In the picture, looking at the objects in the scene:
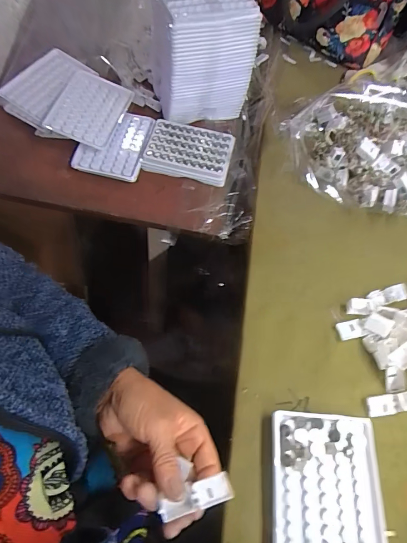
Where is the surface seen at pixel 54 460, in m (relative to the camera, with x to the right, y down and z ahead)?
(-0.120, 0.152, 0.284)

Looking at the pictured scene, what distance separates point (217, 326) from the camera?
3.583 ft

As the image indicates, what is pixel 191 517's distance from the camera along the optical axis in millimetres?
268

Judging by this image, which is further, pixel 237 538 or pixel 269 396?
pixel 269 396

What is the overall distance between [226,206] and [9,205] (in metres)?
0.704

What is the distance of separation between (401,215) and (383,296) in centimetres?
12.1

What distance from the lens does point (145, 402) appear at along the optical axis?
0.995 ft

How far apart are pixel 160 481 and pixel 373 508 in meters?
0.193

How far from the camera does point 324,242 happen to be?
0.446 metres

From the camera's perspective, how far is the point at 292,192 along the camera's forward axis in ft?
1.563

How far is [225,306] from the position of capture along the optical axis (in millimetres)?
1079

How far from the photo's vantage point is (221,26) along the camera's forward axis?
0.475 meters

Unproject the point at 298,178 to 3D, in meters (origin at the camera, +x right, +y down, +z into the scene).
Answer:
(0.130, -0.127, 0.478)

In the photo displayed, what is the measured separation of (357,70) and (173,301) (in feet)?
2.467

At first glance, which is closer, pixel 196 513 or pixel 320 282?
pixel 196 513

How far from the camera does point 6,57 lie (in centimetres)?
60.4

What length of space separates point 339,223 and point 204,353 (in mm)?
734

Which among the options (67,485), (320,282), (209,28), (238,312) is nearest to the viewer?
(67,485)

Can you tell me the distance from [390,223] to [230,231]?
0.209 m

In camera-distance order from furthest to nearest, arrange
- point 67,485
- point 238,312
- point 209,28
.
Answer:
1. point 238,312
2. point 209,28
3. point 67,485

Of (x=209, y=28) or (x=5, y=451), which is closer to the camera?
(x=5, y=451)

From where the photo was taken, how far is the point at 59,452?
288mm

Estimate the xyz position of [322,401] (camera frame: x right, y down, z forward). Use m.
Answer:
(0.122, 0.133, 0.360)
